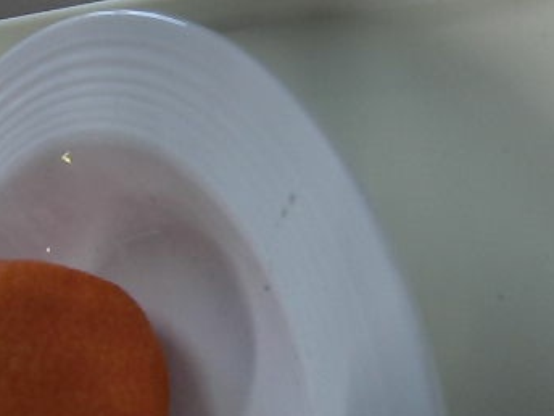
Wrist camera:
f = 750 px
The z-distance from the camera to pixel (553, 83) is 0.164 m.
A string stretched from pixel (553, 83) to pixel (160, 387) would measure 0.124 m.
When pixel (250, 139) and pixel (253, 294) are compared by camera distance, the farther is pixel (253, 294).
The camera depth at pixel (160, 387) is 0.198 m.
The image puts pixel (414, 78) at a depth of 0.184 m.
In camera coordinates, pixel (435, 144) has a depth of 0.179 m.
Pixel (311, 244) is at a depth of 0.133 m.
Pixel (250, 139) lies at a distance from pixel (435, 144) of about 0.055 m.
